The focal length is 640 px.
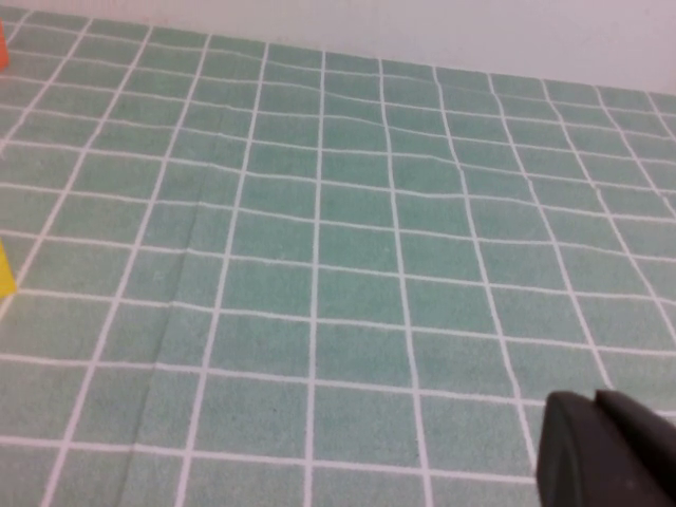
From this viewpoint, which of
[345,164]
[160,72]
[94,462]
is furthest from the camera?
[160,72]

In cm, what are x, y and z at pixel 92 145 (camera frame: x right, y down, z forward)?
(-15.5, -7.6, 42.1)

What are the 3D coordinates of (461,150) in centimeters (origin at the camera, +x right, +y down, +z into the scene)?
(10.0, -8.5, 48.8)

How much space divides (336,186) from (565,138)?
0.720 ft

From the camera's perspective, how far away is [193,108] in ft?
1.56

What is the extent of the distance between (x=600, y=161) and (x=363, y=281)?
0.26m

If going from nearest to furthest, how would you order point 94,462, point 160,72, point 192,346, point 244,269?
1. point 94,462
2. point 192,346
3. point 244,269
4. point 160,72

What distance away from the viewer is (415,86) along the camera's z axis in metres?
0.56

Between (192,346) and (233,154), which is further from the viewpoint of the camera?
(233,154)

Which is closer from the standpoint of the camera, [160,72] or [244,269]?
[244,269]

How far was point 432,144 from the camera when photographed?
19.21 inches

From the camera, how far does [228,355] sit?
0.31m

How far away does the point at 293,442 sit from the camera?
27.7cm

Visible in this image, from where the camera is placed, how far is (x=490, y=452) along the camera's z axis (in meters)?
0.29

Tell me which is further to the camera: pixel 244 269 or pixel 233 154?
pixel 233 154

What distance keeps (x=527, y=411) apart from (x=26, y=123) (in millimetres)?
360

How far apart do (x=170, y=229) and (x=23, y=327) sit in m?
0.10

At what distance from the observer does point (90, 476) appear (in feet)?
0.83

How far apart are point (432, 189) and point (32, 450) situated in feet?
0.96

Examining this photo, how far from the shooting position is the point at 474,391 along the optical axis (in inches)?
12.37

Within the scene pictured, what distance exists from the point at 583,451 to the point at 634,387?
276mm

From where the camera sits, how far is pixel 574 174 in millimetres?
486

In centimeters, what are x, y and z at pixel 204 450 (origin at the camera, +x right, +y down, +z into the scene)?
(-5.2, 7.9, 26.7)
